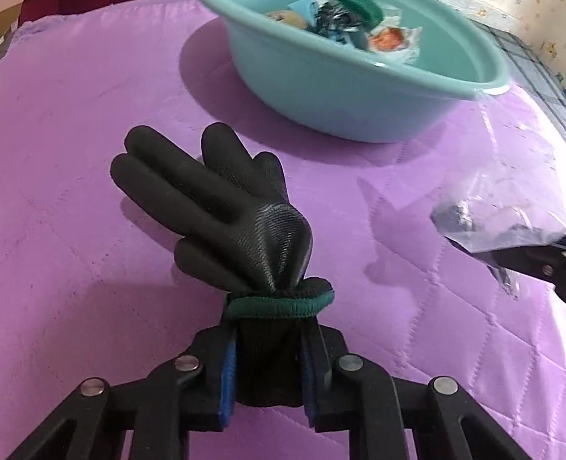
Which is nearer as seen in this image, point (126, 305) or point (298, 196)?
point (126, 305)

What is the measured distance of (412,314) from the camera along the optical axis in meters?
0.18

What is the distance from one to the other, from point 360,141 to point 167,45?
21.7 cm

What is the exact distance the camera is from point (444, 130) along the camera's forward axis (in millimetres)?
267

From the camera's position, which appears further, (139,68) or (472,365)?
(139,68)

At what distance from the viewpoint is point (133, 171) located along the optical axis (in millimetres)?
123

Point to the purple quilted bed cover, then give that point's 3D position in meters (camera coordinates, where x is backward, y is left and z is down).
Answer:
(18, 278), at (-0.136, 0.159, 0.031)

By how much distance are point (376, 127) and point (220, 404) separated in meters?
0.19

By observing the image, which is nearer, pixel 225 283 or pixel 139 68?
pixel 225 283

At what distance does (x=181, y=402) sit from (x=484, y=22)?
6.354 feet

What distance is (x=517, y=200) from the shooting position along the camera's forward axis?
9.8 centimetres

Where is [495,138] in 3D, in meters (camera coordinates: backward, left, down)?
(-0.107, -0.092, -0.038)

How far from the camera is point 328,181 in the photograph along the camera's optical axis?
0.21m

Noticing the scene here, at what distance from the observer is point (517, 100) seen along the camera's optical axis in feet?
1.11

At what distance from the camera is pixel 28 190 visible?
0.533 feet

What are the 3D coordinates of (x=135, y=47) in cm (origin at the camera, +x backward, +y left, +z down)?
(-25.2, 14.8, -18.6)

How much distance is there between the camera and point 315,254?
0.18 metres

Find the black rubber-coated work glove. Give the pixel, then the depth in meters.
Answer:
[231, 218], 0.122 meters

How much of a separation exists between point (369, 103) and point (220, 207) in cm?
11.1
